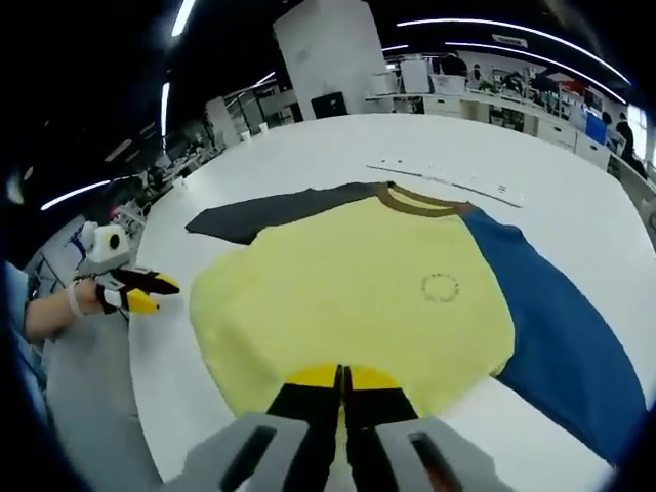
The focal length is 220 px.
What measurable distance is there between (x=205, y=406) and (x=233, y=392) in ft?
0.157

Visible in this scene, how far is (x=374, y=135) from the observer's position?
0.553 meters

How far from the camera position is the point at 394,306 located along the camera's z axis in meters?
0.172

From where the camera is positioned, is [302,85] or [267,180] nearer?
[267,180]

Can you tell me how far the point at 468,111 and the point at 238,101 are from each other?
201.11 inches

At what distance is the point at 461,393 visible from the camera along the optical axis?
0.105 meters

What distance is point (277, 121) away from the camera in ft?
14.419

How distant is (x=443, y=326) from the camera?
148 mm

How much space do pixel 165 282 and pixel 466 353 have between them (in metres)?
0.351

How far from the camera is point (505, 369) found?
10.7 cm

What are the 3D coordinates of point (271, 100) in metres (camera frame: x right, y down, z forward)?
(-1.708, -4.040, 4.115)

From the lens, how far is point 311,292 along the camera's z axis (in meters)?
0.198

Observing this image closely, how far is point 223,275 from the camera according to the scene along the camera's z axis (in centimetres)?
23.2

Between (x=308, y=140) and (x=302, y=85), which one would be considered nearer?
(x=308, y=140)

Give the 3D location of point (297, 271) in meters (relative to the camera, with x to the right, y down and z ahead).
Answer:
(-0.043, 0.010, 0.220)

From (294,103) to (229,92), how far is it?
2.844 meters

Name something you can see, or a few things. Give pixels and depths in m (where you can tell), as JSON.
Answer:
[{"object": "blue sleeve", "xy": [554, 328]}, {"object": "collar", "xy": [419, 199], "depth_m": 0.267}, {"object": "white strip", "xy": [451, 176], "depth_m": 0.303}]

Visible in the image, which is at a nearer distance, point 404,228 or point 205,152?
point 404,228
